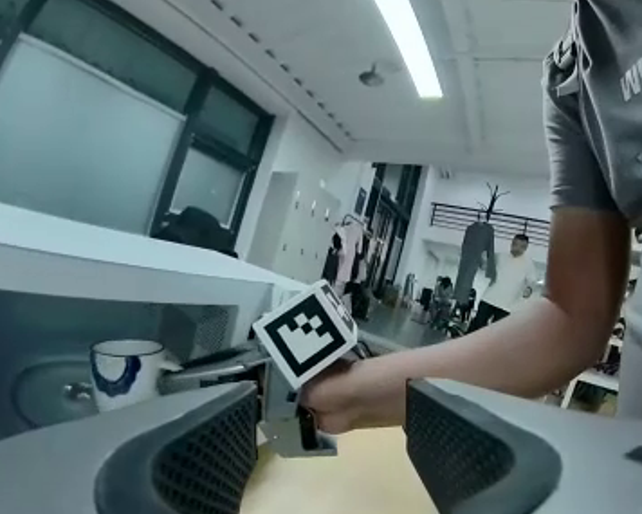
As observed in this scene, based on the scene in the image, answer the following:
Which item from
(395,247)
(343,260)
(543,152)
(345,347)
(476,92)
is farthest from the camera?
(395,247)

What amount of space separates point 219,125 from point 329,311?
319.7 cm

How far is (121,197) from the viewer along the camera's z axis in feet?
7.170

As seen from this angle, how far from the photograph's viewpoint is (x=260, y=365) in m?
0.230

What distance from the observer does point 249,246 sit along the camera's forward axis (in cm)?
301.8

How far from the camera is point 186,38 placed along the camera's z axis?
1.963 meters

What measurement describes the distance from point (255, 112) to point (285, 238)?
1.679 m

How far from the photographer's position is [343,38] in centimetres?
200.1

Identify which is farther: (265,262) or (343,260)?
(343,260)

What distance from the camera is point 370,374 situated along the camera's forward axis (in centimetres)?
22.3

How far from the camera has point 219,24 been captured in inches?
76.30

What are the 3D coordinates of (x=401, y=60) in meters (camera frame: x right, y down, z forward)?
(0.719, -1.793, 2.075)

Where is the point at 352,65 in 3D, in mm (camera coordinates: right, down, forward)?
(303, -1914, 2354)

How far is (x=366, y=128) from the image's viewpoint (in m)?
3.604

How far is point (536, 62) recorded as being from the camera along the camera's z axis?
1476 millimetres

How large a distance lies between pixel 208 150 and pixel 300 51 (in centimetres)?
140.9

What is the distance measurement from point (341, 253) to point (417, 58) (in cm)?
286.8

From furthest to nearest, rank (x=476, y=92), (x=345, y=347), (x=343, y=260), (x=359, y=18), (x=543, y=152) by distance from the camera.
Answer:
1. (x=343, y=260)
2. (x=543, y=152)
3. (x=476, y=92)
4. (x=359, y=18)
5. (x=345, y=347)

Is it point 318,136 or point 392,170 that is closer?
point 318,136

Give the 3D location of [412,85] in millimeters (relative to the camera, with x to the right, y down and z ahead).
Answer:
(916, -1744, 2385)

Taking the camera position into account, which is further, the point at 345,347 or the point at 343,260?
the point at 343,260

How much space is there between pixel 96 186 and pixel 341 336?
2.738 m

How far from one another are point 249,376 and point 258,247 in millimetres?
2780
